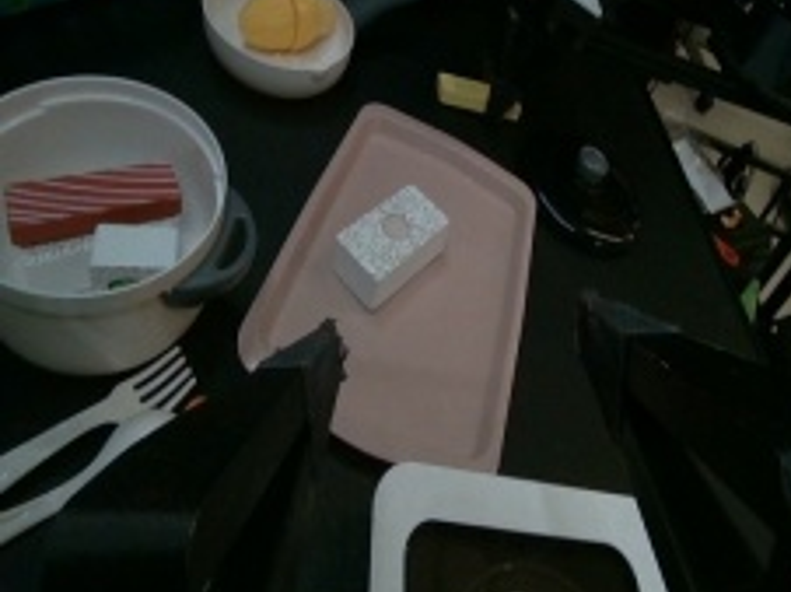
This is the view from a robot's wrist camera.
the rice block near column 386, row 243 overall length = 7.1 centimeters
range to the rice block near column 386, row 243 = 32.9 centimeters
